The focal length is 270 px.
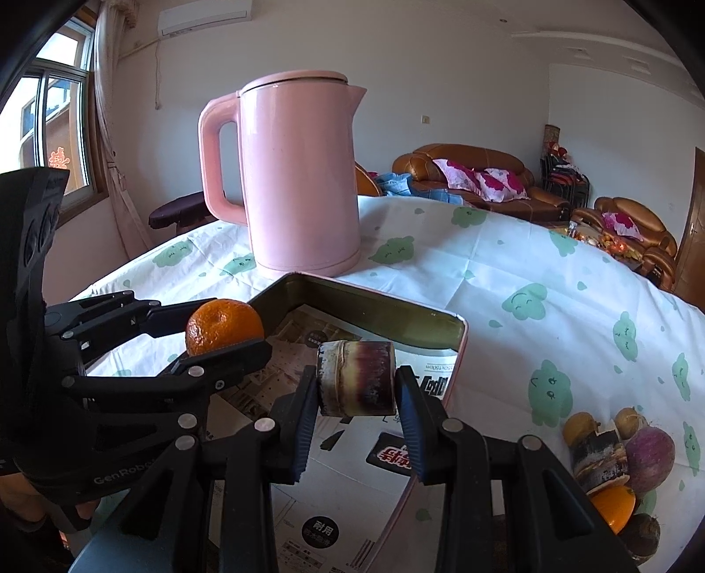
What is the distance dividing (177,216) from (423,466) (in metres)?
1.95

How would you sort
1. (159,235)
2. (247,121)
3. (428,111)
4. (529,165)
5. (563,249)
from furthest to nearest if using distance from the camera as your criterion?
(529,165), (428,111), (159,235), (563,249), (247,121)

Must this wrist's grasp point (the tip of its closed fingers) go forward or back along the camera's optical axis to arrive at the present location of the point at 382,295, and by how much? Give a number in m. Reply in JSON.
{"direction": "forward", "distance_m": 0.066}

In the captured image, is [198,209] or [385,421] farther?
[198,209]

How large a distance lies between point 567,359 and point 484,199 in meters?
2.30

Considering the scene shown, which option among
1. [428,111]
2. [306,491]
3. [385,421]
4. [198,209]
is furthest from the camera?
[428,111]

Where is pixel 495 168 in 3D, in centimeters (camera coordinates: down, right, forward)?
(-151.0, 156.3, 246.3)

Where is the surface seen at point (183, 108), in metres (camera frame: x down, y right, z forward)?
(-1.554, -1.374, 1.397)

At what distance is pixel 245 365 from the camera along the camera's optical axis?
124 millimetres

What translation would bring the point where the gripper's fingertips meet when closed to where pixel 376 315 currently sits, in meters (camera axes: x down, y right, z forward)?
(-0.027, 0.015, 0.079)

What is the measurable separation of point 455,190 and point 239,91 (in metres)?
2.07

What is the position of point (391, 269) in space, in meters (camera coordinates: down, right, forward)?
(-0.039, 0.041, 0.308)

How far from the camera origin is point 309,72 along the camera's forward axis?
18.0 cm

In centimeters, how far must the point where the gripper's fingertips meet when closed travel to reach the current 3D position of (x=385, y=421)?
4.8

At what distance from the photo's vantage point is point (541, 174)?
3028 mm

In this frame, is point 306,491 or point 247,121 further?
point 247,121

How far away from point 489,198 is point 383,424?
250.0cm

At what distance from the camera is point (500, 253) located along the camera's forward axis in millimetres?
287

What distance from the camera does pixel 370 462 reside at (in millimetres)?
134

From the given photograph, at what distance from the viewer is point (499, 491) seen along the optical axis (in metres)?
0.11

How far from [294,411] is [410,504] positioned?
0.09m

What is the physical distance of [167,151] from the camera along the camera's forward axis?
153.6 centimetres

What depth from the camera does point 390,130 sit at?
2.22 meters

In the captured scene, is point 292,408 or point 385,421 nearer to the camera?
point 292,408

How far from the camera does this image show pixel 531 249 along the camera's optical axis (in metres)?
0.27

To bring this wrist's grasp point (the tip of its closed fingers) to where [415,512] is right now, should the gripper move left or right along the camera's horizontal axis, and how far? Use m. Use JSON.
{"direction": "right", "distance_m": 0.031}

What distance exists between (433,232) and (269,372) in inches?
10.12
